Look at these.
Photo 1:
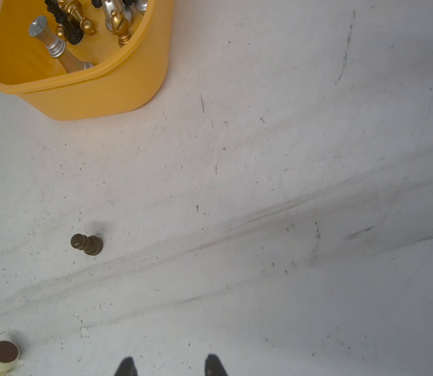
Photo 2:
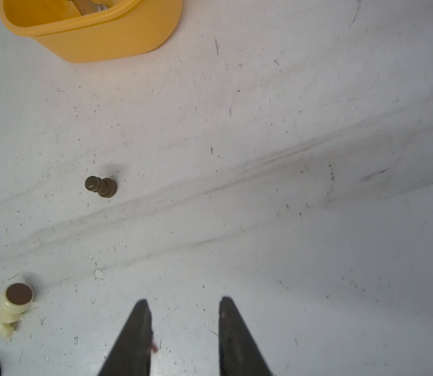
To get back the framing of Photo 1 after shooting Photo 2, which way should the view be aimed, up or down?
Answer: up
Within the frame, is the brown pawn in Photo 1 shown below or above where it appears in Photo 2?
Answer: below
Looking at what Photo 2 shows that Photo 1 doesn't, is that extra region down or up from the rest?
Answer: down
